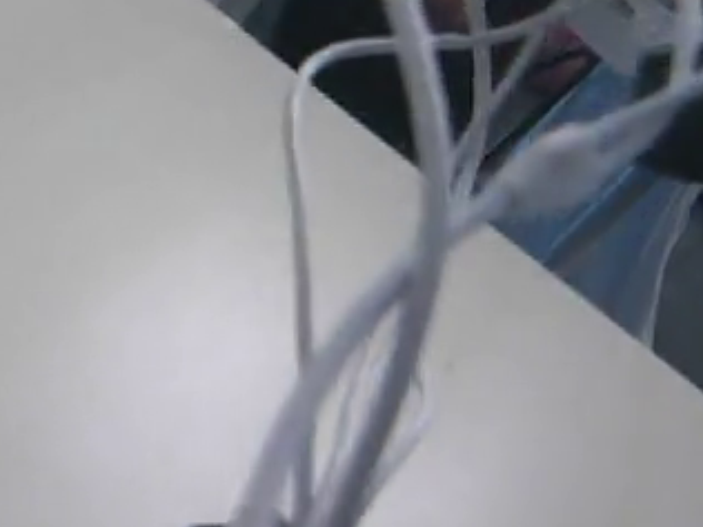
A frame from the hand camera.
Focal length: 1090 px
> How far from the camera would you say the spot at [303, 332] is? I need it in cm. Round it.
57 centimetres
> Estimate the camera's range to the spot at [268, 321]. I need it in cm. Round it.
57 centimetres
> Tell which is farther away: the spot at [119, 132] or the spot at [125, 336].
the spot at [119, 132]
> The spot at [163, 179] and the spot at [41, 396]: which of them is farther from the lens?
the spot at [163, 179]
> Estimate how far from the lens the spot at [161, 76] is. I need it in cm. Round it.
69 centimetres
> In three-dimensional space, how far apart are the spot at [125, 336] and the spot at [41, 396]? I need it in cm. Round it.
7 centimetres
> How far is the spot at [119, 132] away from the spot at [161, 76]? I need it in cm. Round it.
9 centimetres
